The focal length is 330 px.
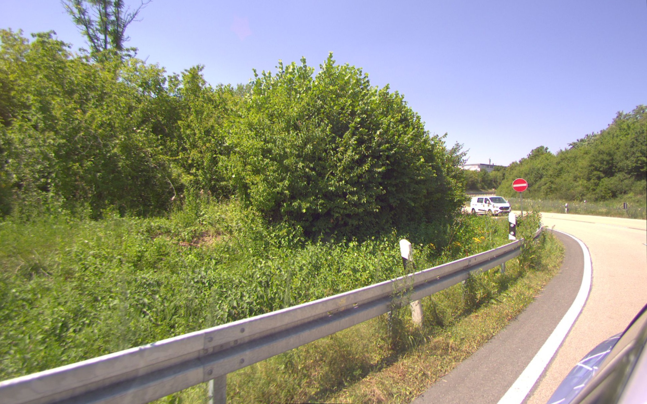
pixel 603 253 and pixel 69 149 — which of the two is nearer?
pixel 69 149

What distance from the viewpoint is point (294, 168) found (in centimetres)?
753

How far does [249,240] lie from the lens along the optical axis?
677 cm

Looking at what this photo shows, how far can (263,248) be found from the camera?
21.7ft

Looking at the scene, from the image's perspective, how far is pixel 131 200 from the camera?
9.18m

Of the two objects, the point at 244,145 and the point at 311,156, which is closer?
the point at 244,145

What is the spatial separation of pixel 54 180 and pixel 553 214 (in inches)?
1403

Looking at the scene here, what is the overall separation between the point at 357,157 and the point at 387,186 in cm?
150

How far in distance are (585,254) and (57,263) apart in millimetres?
12340

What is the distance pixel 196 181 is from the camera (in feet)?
37.5

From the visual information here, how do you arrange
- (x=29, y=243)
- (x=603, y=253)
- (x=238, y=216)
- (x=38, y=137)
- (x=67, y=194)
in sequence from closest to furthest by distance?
(x=29, y=243)
(x=238, y=216)
(x=38, y=137)
(x=67, y=194)
(x=603, y=253)

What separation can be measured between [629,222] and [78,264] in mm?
27759

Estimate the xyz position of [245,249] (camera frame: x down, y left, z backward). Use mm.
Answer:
(926, 1380, -6272)

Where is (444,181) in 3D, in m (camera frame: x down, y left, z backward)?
(-0.64, -5.16, -13.78)

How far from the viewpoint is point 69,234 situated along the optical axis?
19.1 feet

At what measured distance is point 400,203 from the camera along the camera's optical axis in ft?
34.7

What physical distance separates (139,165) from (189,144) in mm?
1748

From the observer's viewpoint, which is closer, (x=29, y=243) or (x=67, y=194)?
(x=29, y=243)

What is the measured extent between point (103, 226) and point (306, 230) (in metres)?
4.37

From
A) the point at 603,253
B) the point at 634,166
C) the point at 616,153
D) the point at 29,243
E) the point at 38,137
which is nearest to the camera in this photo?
the point at 29,243

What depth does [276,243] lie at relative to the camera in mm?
7152

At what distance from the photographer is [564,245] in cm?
1075

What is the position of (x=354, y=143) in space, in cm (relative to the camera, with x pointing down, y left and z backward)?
(-122, -82, -784)
